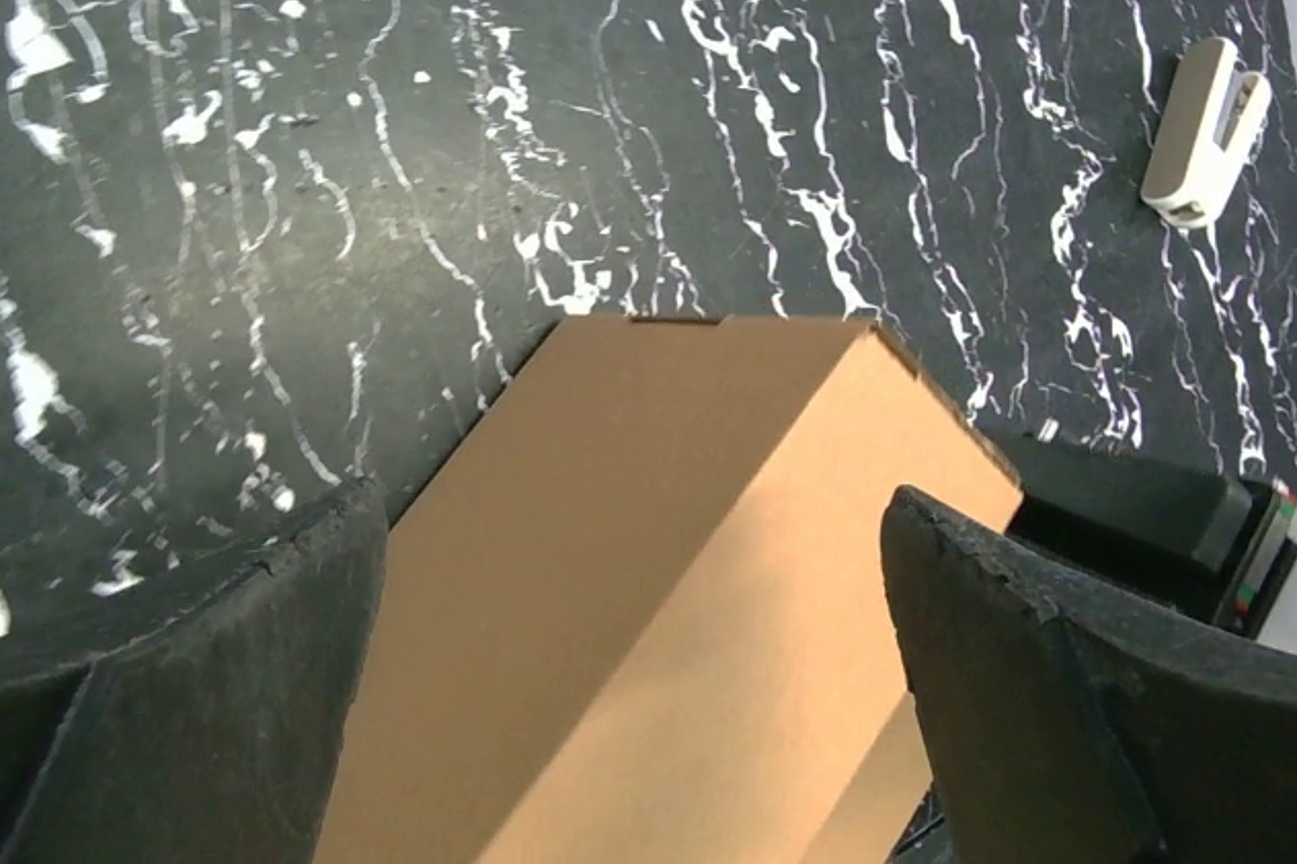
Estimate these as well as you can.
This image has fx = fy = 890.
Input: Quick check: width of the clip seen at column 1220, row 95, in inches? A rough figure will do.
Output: 2 in
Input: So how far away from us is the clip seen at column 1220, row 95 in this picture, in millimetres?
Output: 494 mm
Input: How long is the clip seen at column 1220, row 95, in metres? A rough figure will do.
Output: 0.10 m
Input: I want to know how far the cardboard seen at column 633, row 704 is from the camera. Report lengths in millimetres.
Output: 170 mm
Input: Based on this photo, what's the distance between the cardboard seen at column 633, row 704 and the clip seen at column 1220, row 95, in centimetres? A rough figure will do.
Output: 51 cm
